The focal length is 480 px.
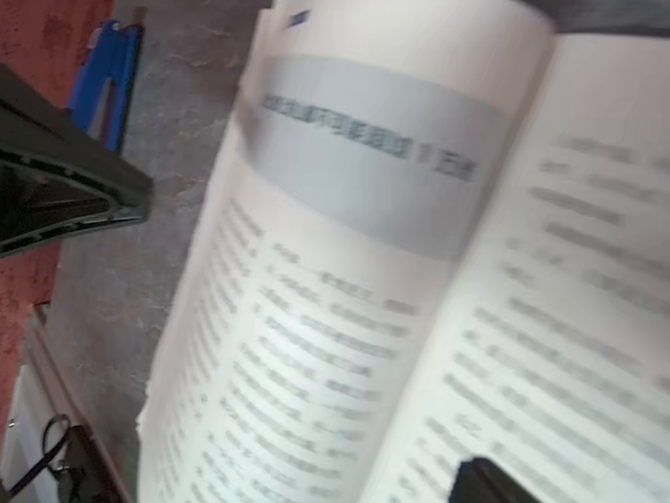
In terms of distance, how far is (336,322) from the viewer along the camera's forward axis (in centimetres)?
18.4

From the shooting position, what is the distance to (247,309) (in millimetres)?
200

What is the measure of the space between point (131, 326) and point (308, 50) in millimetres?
264

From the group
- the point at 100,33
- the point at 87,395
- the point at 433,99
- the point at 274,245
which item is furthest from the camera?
the point at 87,395

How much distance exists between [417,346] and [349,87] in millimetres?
93

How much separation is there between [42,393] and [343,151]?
0.48 m

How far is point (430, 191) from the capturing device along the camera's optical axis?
0.18 meters

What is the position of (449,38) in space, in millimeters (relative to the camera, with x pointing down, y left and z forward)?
(-68, -37, 171)

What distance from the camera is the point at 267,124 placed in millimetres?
208

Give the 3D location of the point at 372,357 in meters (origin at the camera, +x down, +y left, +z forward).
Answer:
(0.036, -0.012, 0.185)

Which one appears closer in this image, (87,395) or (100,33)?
(100,33)

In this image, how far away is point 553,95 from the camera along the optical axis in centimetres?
17.9

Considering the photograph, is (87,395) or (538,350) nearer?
(538,350)

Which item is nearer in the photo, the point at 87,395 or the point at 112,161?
the point at 112,161

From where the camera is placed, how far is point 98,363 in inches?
15.66

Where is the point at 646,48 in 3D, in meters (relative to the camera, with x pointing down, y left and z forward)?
(-0.057, -0.090, 0.164)

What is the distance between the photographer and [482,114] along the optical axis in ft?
0.59

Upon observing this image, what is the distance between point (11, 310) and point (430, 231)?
0.56 m

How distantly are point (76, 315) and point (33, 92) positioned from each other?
12.96 inches

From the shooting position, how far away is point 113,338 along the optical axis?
1.249 ft

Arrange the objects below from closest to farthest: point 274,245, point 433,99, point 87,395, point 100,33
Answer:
point 433,99
point 274,245
point 100,33
point 87,395

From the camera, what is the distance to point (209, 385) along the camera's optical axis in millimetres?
212

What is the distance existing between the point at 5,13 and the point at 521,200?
1.709ft
